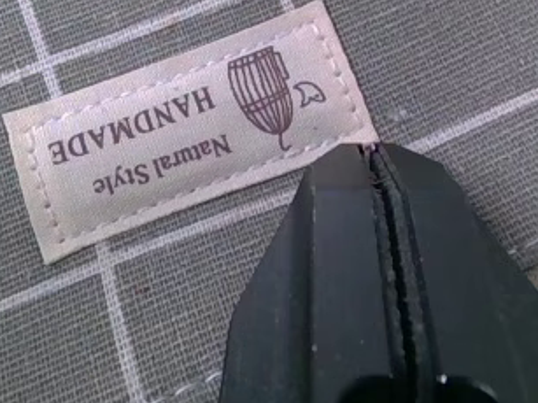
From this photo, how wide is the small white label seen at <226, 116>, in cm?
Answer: 2.4 centimeters
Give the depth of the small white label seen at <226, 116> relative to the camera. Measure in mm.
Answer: 107 millimeters
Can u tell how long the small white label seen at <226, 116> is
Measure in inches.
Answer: 2.1 inches
